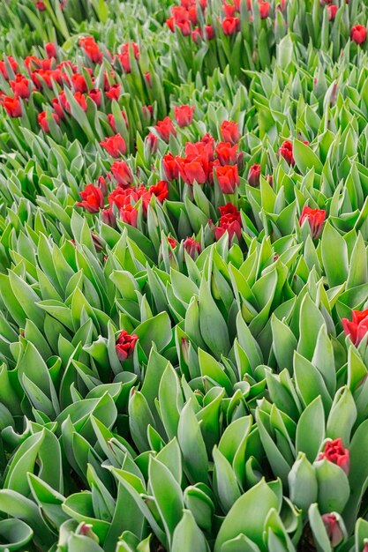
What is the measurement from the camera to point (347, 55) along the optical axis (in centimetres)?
269

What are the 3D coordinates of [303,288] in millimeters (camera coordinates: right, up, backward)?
(256, -28, -1402)

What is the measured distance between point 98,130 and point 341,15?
3.99 feet

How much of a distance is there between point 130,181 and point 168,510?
4.09ft

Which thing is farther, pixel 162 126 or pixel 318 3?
pixel 318 3

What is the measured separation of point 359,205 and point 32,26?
10.4 ft

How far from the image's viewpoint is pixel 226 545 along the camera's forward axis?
40.3 inches

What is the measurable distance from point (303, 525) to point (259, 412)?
202 mm

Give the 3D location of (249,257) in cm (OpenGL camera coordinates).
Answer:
(16, 5, -156)

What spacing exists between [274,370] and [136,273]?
468mm

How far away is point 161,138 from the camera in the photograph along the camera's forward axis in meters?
2.39

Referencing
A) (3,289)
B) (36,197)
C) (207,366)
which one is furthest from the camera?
(36,197)

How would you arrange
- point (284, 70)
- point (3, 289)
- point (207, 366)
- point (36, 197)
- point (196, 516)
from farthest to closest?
point (284, 70) → point (36, 197) → point (3, 289) → point (207, 366) → point (196, 516)

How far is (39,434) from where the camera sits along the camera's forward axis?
122 centimetres

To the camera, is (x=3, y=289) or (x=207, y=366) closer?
(x=207, y=366)

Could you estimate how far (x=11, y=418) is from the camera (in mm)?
1426

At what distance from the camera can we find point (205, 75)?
322 cm

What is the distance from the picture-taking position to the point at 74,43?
3.75 metres

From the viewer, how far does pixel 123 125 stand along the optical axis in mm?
2666

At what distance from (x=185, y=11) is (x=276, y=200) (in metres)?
1.80

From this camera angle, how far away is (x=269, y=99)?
2502 mm

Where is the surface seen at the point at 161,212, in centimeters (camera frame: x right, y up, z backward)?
(-6, 18, -184)

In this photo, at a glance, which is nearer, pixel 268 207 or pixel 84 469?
pixel 84 469
